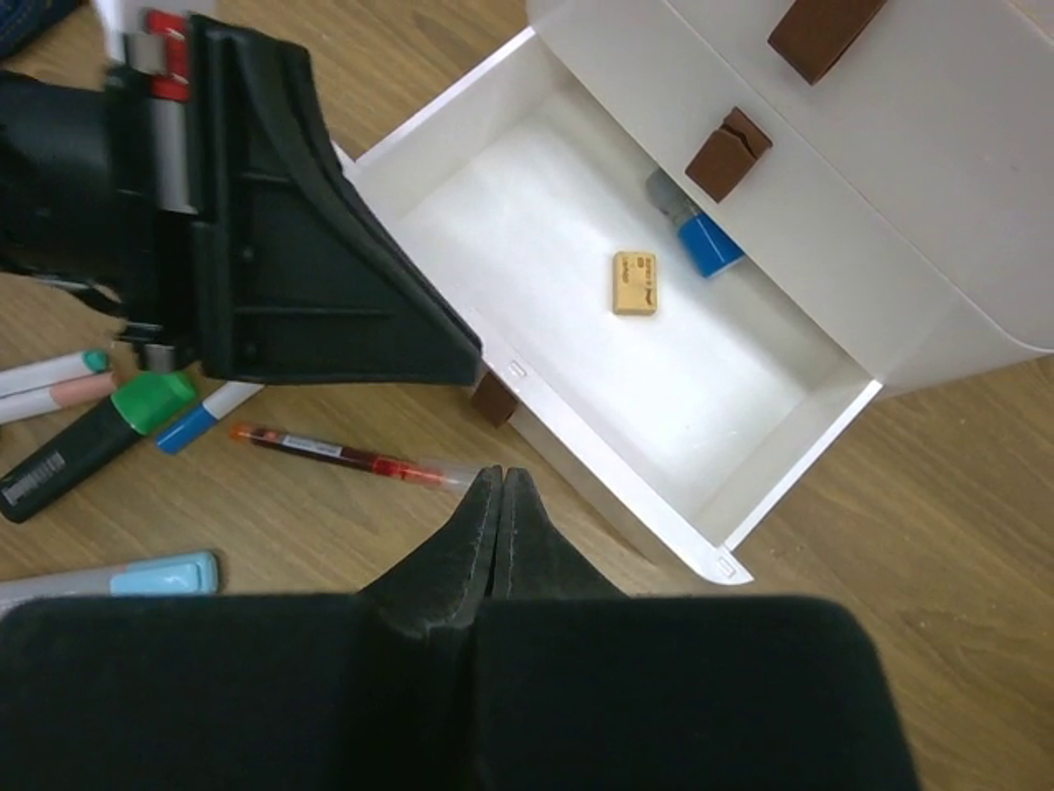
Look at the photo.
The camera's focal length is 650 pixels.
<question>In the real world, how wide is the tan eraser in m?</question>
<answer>0.022 m.</answer>
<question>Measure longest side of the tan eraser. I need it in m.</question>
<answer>0.034 m.</answer>
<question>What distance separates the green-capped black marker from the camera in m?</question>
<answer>0.325 m.</answer>
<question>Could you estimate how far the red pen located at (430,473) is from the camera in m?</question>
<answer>0.339 m.</answer>
